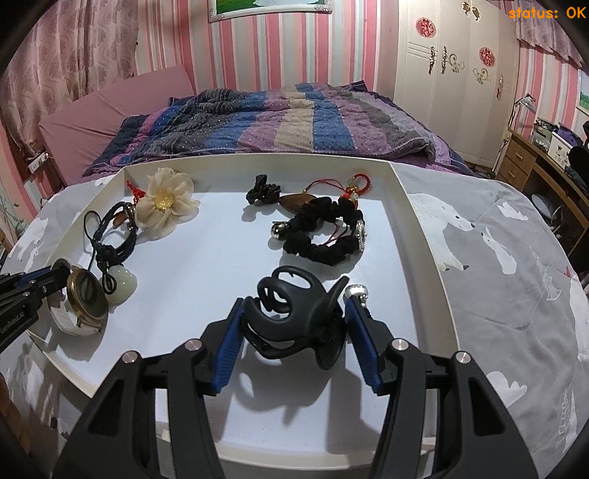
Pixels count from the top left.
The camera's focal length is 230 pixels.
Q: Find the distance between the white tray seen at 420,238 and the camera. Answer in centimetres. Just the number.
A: 14.5
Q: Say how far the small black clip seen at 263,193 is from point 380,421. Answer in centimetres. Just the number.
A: 19.7
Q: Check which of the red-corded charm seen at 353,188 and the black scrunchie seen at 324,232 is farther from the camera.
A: red-corded charm
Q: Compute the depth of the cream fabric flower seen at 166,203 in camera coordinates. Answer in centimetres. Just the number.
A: 18.8
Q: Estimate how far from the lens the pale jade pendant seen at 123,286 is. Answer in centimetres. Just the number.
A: 13.7
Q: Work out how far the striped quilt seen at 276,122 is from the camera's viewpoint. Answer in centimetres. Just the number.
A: 103.2
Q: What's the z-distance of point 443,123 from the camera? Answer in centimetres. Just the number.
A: 171.7
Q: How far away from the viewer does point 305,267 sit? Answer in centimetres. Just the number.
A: 16.2
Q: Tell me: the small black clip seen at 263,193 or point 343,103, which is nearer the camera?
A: small black clip seen at 263,193
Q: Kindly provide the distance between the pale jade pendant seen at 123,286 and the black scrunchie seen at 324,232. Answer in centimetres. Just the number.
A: 16.9
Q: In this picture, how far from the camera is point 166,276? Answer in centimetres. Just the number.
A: 15.6
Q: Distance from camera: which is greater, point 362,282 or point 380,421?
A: point 362,282
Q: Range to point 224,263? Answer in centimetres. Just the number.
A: 16.5
